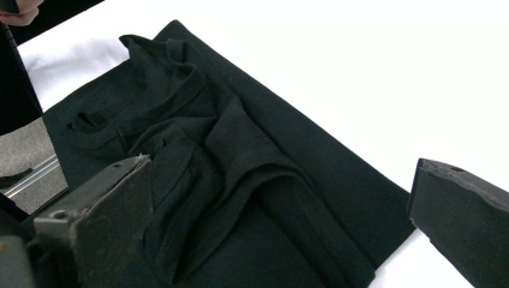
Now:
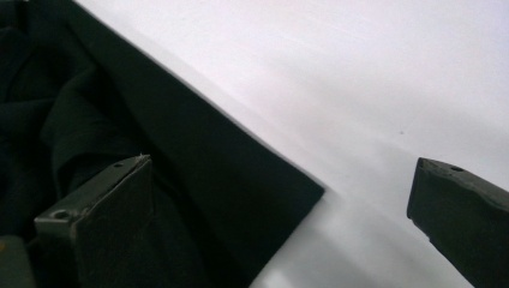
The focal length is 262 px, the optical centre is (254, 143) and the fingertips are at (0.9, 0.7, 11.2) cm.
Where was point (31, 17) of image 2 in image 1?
[190, 53]
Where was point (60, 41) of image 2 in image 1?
[209, 73]
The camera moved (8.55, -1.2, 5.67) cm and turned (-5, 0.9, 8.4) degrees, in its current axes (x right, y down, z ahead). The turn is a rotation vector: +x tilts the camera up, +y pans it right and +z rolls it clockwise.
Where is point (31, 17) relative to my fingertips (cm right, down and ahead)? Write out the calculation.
In image 1: (190, 53)
Lens distortion: small
Without the rotation = (190, 53) rotated by (5, -0.9, -8.4) degrees = (169, 37)
Parallax in x = 169 − 31 = 138 px
Pixels from centre = 169 − 254 = -85 px
Depth = (focal length × move right − pixels from centre × move ahead) ÷ parallax = (262 × 8.55 − (-85) × 5.67) ÷ 138 = (2240.1 − (-481.95)) ÷ 138 = 2722.05 ÷ 138 = 19.7 cm
Right of the camera ≈ -16.9 cm
Down from the camera ≈ -9.6 cm
Offset = (right, down, depth) − fingertips = (-16.9, -9.6, 19.7) − (0.9, 0.7, 11.2) = (-17.8, -10.3, 8.5) cm
Would closing now pinch that exact spot? no
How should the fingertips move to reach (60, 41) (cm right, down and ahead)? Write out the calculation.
In image 1: (209, 73)
Lens distortion: small
Without the rotation = (209, 73) rotated by (5, -0.9, -8.4) degrees = (192, 56)
Parallax in x = 192 − 60 = 132 px
Pixels from centre = 192 − 254 = -62 px
Depth = (focal length × move right − pixels from centre × move ahead) ÷ parallax = (262 × 8.55 − (-62) × 5.67) ÷ 132 = (2240.1 − (-351.54)) ÷ 132 = 2591.64 ÷ 132 = 19.6 cm
Right of the camera ≈ -14.7 cm
Down from the camera ≈ -7.8 cm
Offset = (right, down, depth) − fingertips = (-14.7, -7.8, 19.6) − (0.9, 0.7, 11.2) = (-15.6, -8.5, 8.4) cm
Would closing now pinch that exact spot? no
